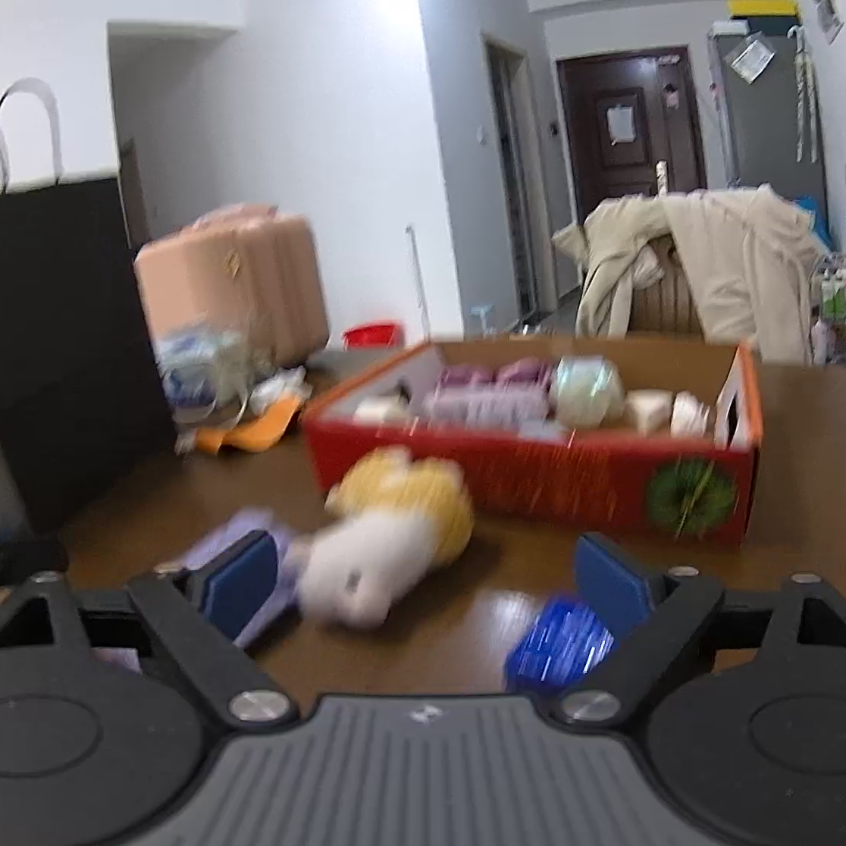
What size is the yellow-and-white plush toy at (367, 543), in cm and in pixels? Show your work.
Actual size: about 12.4 cm
Edges: (299, 604), (457, 466)
Apparent size = sqrt((457 - 299)^2 + (604 - 466)^2) = 210 px
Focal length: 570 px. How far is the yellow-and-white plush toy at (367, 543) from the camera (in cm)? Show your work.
Depth = focal length * actual size / apparent size = 570 * 12.4 / 210 = 33.7 cm
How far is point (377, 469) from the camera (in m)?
0.368
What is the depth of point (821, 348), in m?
1.638
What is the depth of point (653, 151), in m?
4.050
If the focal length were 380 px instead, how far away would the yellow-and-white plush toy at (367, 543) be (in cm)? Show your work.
Depth = focal length * actual size / apparent size = 380 * 12.4 / 210 = 22.4 cm
